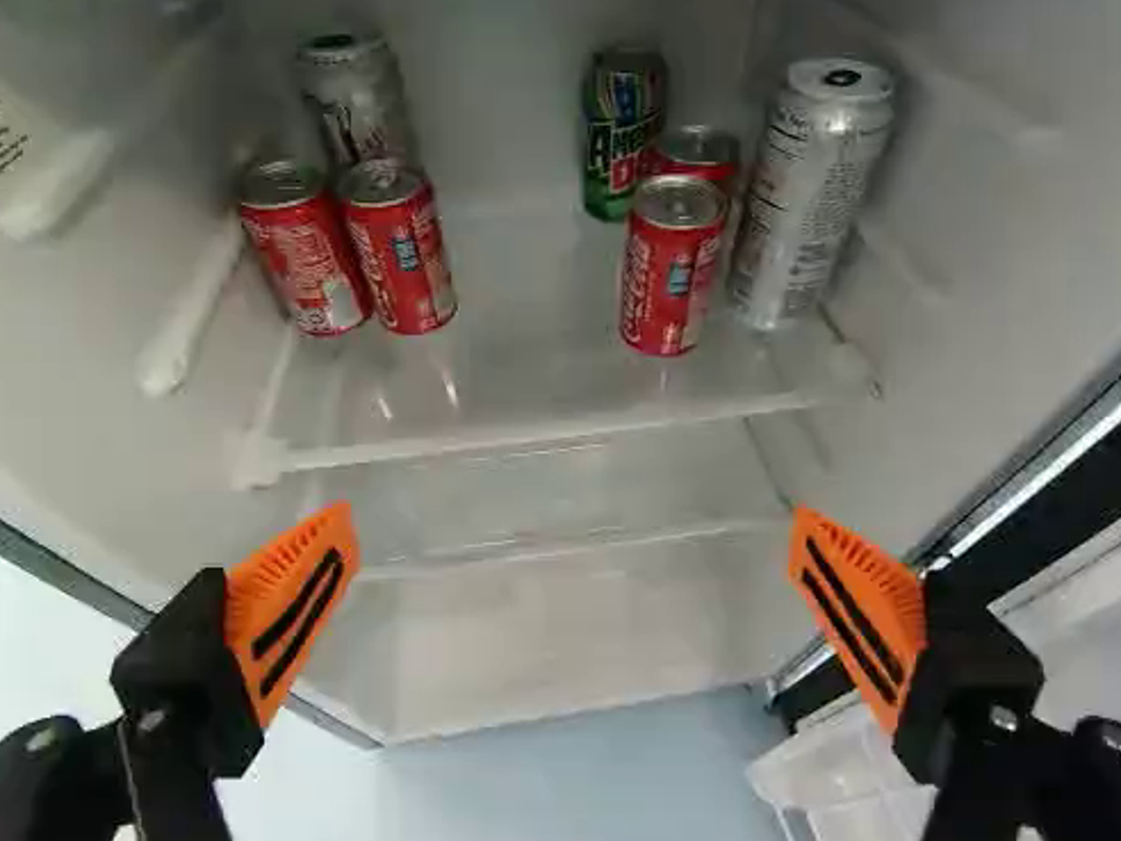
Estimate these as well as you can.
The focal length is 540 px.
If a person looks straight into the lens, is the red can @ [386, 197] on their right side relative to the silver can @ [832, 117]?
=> yes
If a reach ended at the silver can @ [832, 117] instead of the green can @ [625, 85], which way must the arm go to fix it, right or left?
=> left
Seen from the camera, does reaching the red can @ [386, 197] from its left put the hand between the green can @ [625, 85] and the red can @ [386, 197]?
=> no
